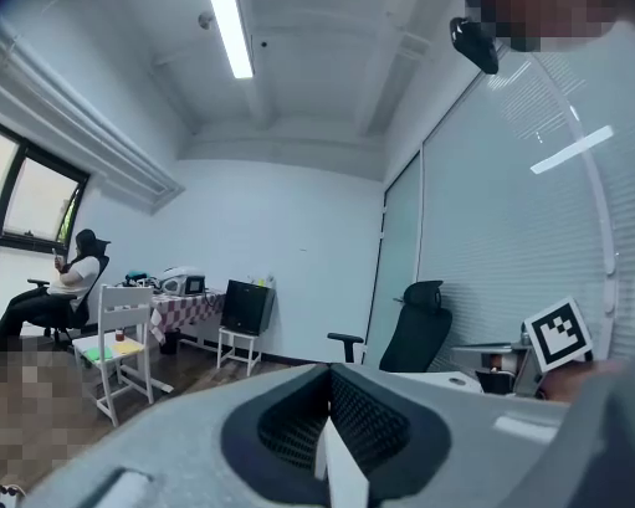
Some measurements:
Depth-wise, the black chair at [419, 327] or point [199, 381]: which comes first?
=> The black chair at [419, 327] is closer.
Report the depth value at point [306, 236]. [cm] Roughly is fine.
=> 230 cm.
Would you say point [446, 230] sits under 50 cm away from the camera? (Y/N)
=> N
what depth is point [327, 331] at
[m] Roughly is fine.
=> It's 2.12 m away.
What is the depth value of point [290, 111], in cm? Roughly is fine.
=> Depth: 257 cm.
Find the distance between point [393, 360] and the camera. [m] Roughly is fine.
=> Maybe 0.94 m.
